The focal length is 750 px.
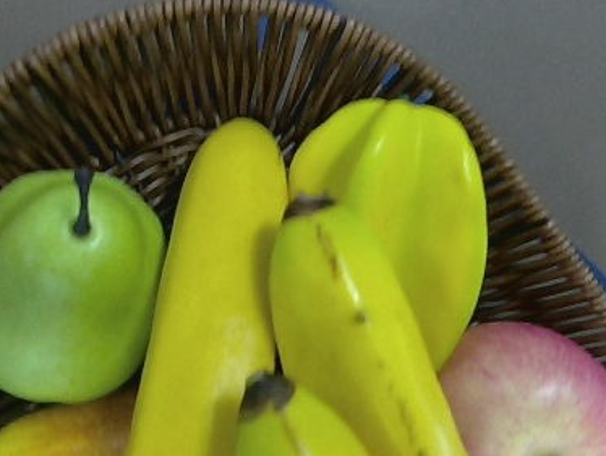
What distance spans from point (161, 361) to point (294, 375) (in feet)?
0.113

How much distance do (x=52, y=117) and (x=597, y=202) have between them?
8.67 inches

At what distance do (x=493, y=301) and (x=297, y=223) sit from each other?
0.399 feet

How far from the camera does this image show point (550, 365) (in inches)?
9.01

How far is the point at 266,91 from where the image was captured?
0.270 meters

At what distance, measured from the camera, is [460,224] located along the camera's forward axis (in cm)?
22.4

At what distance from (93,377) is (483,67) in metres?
0.196

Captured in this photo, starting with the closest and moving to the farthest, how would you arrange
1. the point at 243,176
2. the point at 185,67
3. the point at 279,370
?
the point at 279,370 → the point at 243,176 → the point at 185,67

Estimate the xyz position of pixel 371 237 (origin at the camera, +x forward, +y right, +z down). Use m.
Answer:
(0.196, 0.018, 0.003)

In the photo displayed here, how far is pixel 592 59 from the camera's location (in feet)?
1.039

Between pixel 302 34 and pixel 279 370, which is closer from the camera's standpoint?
pixel 279 370

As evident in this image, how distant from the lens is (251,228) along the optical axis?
20.4 centimetres

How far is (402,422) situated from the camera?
0.175 m

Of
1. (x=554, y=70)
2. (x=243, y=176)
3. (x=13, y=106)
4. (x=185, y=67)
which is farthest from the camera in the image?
(x=554, y=70)

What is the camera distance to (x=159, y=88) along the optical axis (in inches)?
10.31

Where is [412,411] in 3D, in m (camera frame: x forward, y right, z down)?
(0.176, 0.025, 0.043)

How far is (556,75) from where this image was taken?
12.35 inches

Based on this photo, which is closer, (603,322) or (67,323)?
(67,323)

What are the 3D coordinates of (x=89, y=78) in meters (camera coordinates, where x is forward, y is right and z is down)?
(0.249, -0.072, -0.050)

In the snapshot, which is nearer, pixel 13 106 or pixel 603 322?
pixel 13 106

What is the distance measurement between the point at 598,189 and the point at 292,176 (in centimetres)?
15.5

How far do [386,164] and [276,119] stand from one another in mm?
69

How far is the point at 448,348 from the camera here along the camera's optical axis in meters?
0.225
